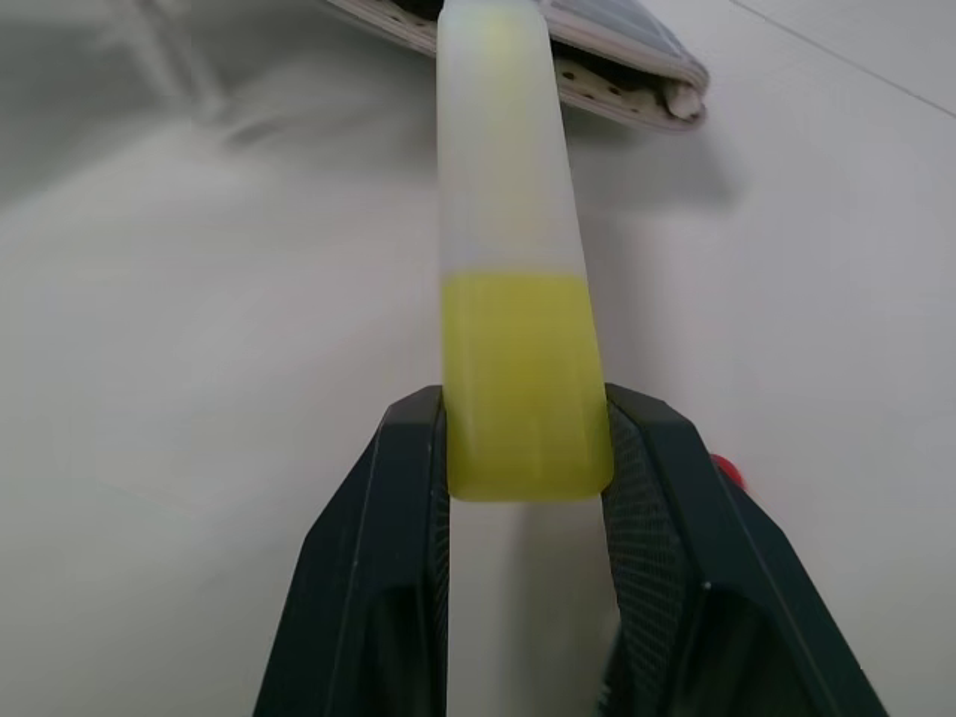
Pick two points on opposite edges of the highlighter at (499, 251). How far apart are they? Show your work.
Actual size ≈ 2.4 cm
Edges: (440, 255), (582, 246)
Apparent size = √((582 - 440)² + (255 - 246)²) = 142 px
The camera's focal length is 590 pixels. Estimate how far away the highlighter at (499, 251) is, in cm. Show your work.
Distance = focal length × actual size / apparent size = 590 × 2.4 / 142 = 10.0 cm
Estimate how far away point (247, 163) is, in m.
0.182
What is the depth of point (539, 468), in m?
0.079
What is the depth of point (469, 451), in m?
0.081
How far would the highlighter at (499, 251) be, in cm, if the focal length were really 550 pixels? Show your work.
Distance = focal length × actual size / apparent size = 550 × 2.4 / 142 = 9.3 cm
